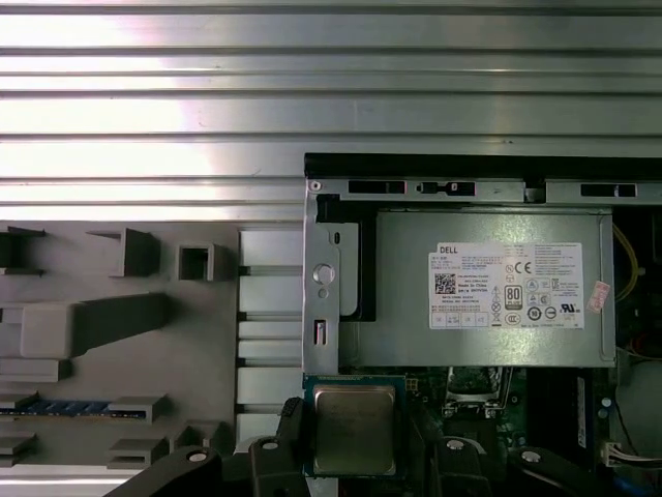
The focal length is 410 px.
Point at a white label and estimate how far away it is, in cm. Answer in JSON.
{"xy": [486, 285], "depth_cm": 20.2}
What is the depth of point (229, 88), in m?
0.37
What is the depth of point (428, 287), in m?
0.20
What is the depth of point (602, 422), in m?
0.34
